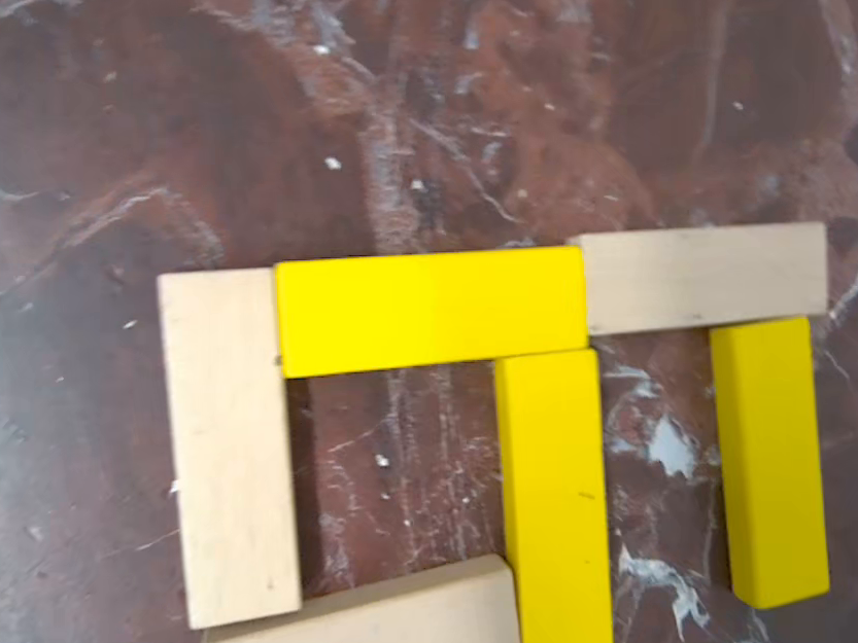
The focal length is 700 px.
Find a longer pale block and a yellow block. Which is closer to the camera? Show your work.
Longer pale block: at (217, 309), depth: about 18.7 cm
Yellow block: at (766, 399), depth: about 23.3 cm
Compare the depths: 18.7 < 23.3
Answer: longer pale block
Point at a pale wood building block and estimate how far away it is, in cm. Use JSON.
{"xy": [725, 275], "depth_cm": 22.6}
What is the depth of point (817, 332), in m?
0.254
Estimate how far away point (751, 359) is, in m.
0.231
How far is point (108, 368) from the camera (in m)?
0.194
